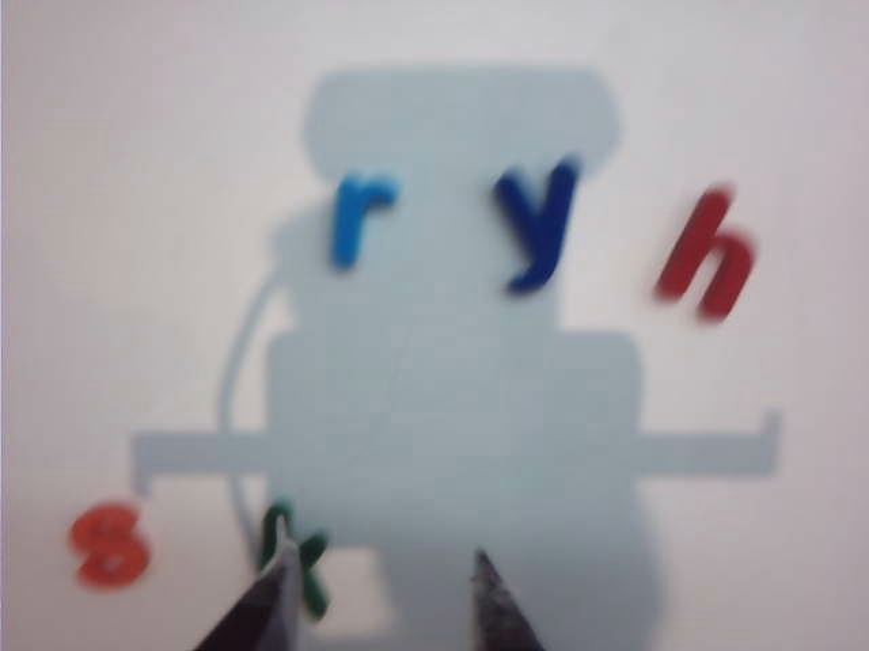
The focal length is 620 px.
For the red letter at (698, 240), give the up-or-down offset from the gripper's boresight in the wrist image. Use centimeters.
up: 1.1

how much to nudge the hand left or right for the red letter at (698, 240)
Use centimeters.
right: 7.8

How much more must the gripper move forward for its fingers to be level with the red letter at (698, 240)? Use centimeters. Just the number.
9.8

